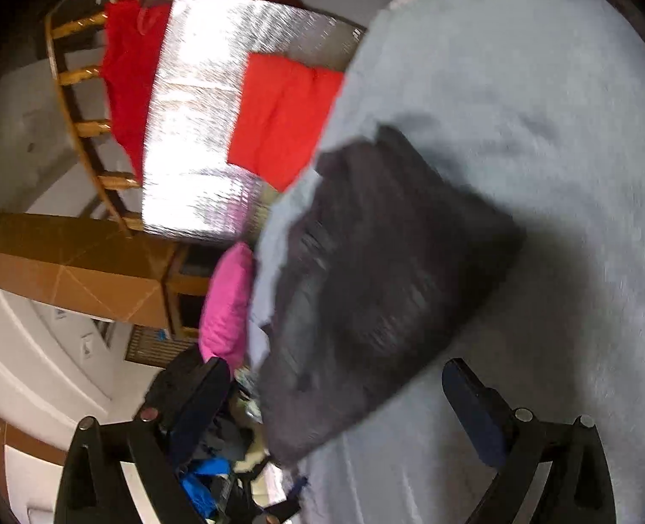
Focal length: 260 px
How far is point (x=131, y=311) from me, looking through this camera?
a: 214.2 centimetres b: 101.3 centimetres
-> b
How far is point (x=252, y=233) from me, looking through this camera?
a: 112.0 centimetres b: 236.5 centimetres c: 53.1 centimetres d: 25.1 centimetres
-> a
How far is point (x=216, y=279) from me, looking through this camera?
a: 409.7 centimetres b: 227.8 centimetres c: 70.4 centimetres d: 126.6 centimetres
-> c
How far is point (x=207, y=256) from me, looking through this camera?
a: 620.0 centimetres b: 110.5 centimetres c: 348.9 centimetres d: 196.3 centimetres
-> b
